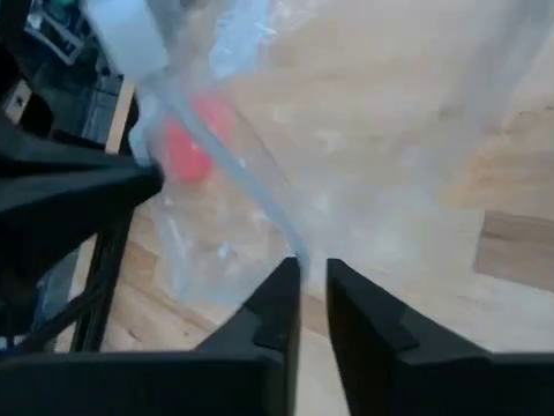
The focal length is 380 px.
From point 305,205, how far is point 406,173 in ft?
0.34

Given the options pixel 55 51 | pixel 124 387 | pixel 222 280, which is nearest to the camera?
pixel 124 387

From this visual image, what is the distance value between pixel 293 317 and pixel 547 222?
0.742ft

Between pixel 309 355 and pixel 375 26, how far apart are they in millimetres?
307

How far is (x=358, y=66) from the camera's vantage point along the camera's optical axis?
352 mm

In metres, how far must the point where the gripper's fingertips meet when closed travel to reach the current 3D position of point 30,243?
0.11

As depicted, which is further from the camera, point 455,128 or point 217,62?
point 217,62

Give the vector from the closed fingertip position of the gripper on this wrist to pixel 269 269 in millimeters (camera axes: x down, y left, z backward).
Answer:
(44, 19, -273)

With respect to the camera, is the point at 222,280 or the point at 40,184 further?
the point at 222,280

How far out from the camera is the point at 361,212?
0.32m

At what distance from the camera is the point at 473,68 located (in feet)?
0.91

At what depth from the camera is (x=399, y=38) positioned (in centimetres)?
32.5

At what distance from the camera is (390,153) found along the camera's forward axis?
1.022ft

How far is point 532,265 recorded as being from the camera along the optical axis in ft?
0.75

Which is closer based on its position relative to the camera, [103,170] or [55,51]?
[103,170]

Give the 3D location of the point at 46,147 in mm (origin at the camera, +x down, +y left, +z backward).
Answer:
(-24, 92, -150)

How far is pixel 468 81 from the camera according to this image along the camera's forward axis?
27.8 cm

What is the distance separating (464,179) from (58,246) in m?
0.25

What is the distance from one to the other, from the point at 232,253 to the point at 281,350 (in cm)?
37.2

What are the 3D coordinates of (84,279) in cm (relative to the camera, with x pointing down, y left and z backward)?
(13.1, 35.5, -68.8)

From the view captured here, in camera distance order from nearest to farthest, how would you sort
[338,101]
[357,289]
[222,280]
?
[357,289]
[338,101]
[222,280]

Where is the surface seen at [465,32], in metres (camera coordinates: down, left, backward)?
(-0.135, -0.146, -0.285)

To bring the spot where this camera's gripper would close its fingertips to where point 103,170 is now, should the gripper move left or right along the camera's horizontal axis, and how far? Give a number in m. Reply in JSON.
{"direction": "left", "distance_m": 0.079}

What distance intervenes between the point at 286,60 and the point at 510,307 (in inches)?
12.93

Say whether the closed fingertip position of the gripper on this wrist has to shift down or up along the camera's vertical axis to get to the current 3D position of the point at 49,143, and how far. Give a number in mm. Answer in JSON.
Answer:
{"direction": "up", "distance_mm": 45}

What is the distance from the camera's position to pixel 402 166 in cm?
30.2

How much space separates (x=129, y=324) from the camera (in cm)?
55.7
